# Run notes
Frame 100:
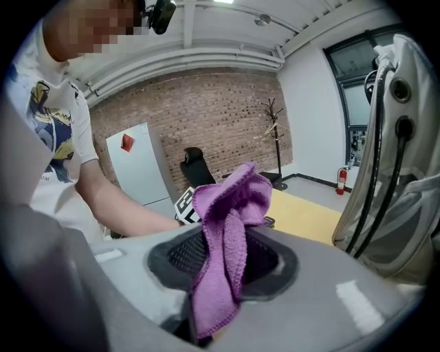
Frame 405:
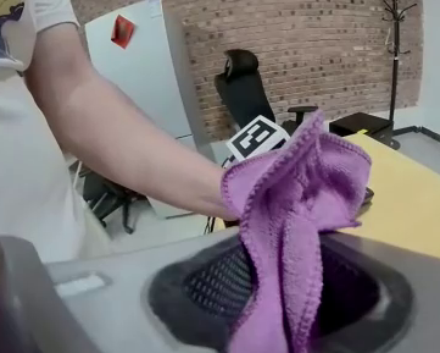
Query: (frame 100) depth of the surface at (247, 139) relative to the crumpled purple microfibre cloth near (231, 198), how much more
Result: 5.6 ft
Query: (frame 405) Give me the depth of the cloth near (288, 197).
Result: 0.3 ft
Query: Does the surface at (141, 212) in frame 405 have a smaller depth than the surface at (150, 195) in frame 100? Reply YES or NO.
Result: NO
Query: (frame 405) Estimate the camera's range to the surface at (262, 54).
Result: 4.4 ft
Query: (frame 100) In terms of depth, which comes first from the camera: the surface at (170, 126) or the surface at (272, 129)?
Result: The surface at (170, 126)
